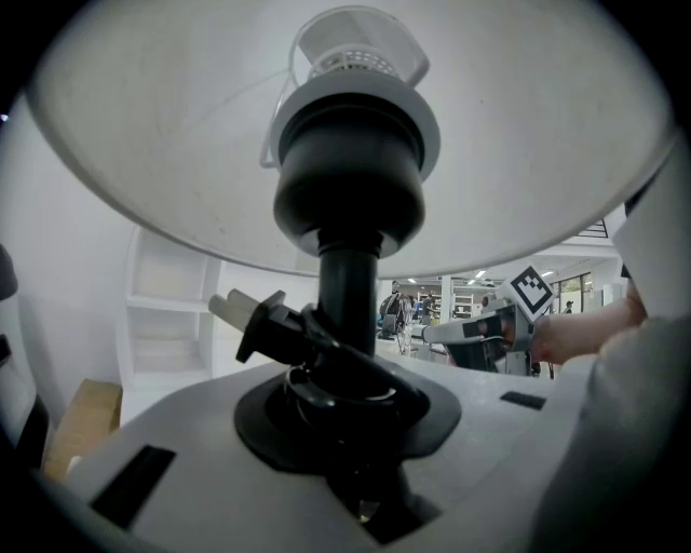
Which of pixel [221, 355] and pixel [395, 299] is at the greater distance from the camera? pixel [395, 299]
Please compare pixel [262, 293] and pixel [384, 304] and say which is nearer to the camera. pixel [262, 293]
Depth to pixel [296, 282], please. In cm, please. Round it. 101
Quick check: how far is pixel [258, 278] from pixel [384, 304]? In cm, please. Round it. 128
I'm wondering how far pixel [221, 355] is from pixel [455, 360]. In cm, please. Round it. 86
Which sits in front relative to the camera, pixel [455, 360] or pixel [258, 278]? pixel [455, 360]
